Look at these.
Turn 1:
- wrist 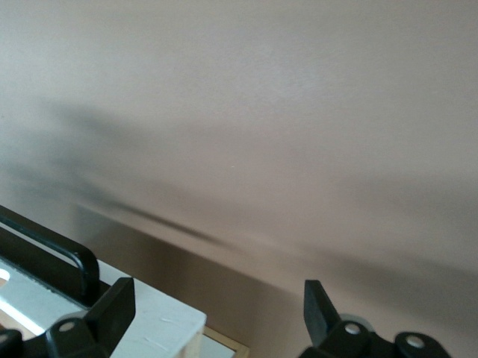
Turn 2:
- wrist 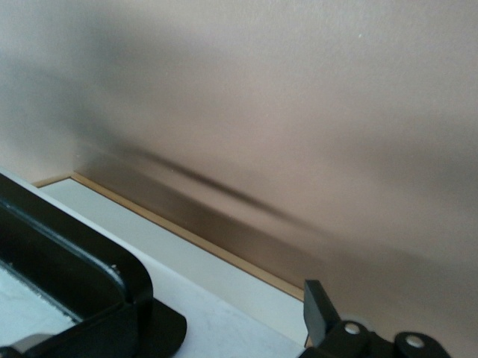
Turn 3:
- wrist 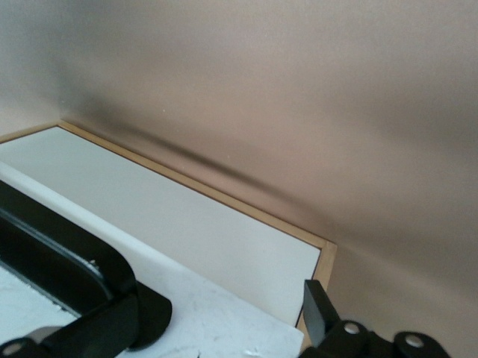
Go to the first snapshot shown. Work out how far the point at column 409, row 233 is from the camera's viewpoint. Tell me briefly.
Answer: 10.0 in or so.
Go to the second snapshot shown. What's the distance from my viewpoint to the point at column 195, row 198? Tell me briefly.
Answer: Estimated at 11.5 in.
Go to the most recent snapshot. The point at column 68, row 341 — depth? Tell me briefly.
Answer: I'd say 3.8 in.
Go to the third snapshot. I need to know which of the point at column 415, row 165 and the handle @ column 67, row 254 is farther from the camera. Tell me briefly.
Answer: The point at column 415, row 165 sits farther back.
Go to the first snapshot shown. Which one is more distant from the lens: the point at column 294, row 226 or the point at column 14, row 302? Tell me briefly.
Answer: That would be the point at column 294, row 226.
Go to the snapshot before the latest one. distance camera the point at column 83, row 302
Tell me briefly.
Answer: I'd say 5.7 in.
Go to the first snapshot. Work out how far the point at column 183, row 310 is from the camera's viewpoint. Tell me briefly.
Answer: It's about 8.8 in away.
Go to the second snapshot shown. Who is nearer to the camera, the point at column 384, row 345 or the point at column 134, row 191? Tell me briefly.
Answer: The point at column 384, row 345 is nearer the lens.
